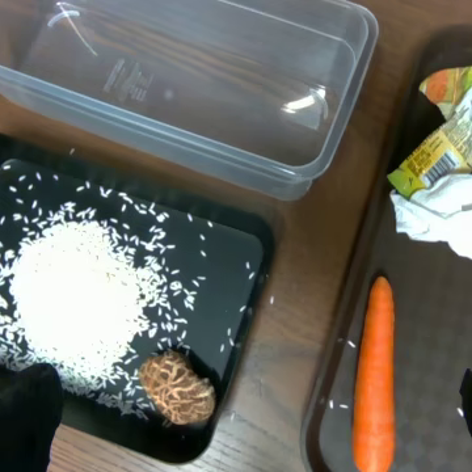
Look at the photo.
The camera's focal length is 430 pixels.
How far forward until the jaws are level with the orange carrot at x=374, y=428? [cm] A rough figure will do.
About 14 centimetres along the axis.
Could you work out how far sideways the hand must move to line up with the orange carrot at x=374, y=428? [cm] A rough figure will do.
Probably 8 centimetres to the right.
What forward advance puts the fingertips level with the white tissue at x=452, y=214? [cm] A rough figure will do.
Estimated 23 centimetres.
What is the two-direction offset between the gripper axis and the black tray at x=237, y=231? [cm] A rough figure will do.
Aligning the claw with the black tray at x=237, y=231 in gripper coordinates takes 2 centimetres to the left and 8 centimetres down.
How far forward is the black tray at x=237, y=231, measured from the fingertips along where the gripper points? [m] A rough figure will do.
0.25 metres in the pointing direction.
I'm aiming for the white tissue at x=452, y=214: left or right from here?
I'd say right.
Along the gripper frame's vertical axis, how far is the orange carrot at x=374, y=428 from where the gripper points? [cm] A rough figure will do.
It's 18 centimetres down.
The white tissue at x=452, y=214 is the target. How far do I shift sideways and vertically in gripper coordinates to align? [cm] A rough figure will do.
Move 14 centimetres to the right and 6 centimetres down.
